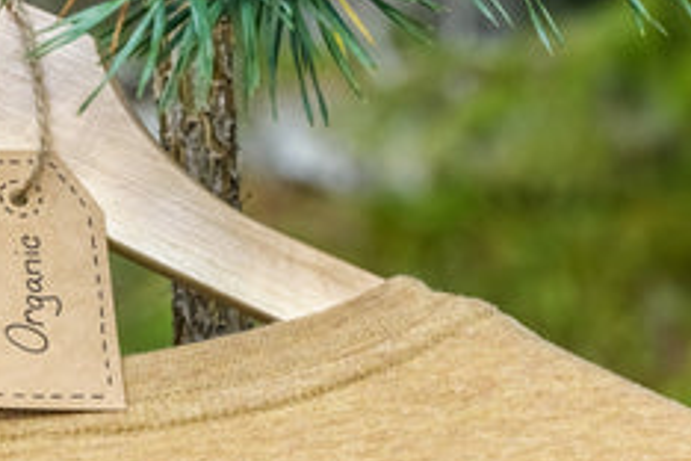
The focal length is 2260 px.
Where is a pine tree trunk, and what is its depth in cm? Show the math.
Position in the image: (214, 169)
Endpoints: (202, 338), (222, 25)
Apparent size = √((222 − 202)² + (338 − 25)²) = 314 px
True size ≈ 8.5 cm
Distance from the camera = focal length × true size ÷ apparent size = 2260 × 8.5 ÷ 314 = 61.2 cm
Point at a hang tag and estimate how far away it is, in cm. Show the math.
Position in the image: (31, 288)
Endpoints: (1, 152), (54, 409)
Apparent size = √((54 − 1)² + (409 − 152)²) = 262 px
True size ≈ 6.3 cm
Distance from the camera = focal length × true size ÷ apparent size = 2260 × 6.3 ÷ 262 = 54.3 cm
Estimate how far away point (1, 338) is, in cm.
53.7
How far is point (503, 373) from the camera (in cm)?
53.2
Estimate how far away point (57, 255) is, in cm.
54.6
